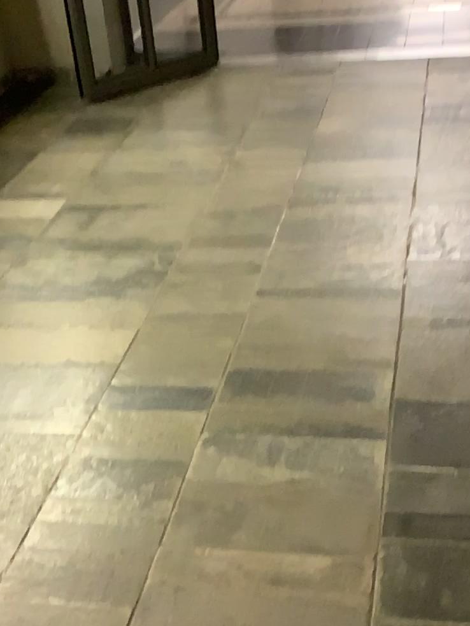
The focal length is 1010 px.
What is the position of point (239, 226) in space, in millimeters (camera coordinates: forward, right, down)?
(3586, 16, -305)

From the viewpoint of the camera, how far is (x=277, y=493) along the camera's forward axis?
225 centimetres

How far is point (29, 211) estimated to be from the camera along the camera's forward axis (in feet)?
12.8

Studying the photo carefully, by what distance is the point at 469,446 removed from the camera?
233 centimetres

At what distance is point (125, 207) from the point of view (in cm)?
385

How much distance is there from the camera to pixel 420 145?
4.13 metres

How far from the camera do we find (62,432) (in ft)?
8.34

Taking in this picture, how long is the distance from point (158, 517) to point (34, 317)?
111 centimetres

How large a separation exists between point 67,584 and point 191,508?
0.33m

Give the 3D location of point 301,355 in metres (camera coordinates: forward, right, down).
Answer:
(2.76, 0.18, 0.12)

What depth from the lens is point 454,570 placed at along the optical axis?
6.49 feet

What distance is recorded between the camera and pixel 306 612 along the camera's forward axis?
1919 mm

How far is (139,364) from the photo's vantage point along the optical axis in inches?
110

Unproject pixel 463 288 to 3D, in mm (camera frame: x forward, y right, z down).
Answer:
(3012, 679, -72)
